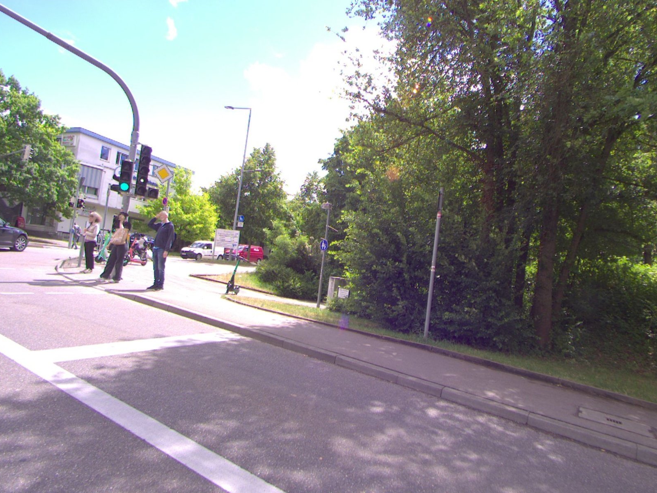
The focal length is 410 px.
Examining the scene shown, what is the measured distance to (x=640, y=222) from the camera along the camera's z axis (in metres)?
10.2

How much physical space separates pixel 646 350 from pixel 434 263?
6.14m

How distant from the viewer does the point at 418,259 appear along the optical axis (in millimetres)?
8722

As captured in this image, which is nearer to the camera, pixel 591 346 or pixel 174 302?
pixel 174 302

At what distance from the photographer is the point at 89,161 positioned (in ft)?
138

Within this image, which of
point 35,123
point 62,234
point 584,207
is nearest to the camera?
point 584,207

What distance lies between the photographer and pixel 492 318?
823 cm

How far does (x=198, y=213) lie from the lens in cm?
4557

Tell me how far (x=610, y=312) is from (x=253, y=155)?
79.5 feet

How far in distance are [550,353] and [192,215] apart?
4320 centimetres

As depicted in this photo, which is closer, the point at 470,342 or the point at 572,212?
the point at 470,342

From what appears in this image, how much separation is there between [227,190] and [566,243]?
22500mm

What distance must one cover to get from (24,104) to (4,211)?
753 inches

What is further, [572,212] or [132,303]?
[572,212]

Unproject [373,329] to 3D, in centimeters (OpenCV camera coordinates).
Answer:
(99, 171, 860)

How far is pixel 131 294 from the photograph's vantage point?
8942 mm

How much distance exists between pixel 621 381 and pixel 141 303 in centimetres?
909

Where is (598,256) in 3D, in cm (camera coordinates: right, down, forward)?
(649, 23, 938)

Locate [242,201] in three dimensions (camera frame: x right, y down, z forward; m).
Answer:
(-6.06, -3.02, 29.27)

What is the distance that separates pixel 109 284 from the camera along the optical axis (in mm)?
10343

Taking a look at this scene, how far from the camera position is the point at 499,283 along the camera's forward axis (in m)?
7.83

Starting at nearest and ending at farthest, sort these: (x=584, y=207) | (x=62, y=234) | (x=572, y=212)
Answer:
(x=572, y=212) < (x=584, y=207) < (x=62, y=234)

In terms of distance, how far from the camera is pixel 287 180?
98.5 ft
